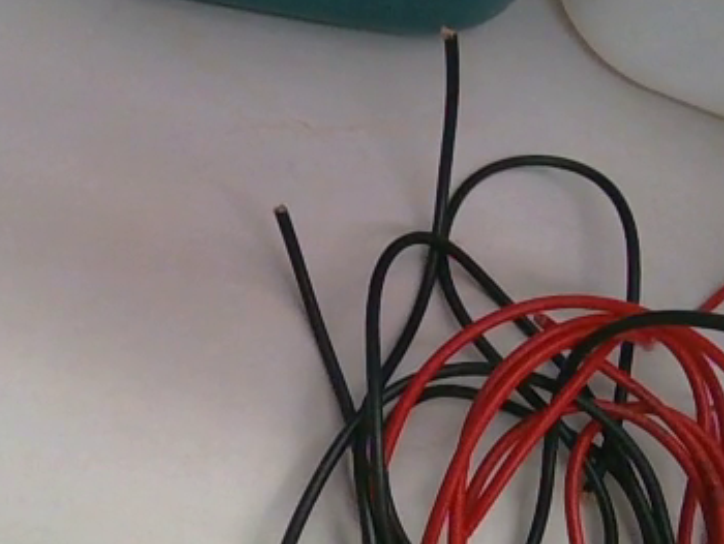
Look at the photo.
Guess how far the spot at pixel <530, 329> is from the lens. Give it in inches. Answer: approximately 8.7 in
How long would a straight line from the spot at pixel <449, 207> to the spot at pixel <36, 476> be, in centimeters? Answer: approximately 12.9 cm
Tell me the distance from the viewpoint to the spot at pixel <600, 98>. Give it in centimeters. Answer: approximately 27.2 cm
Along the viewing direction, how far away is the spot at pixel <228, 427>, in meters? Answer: approximately 0.181 m
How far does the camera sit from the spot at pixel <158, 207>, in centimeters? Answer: approximately 19.6 cm
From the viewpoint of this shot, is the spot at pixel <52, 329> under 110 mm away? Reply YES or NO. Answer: NO
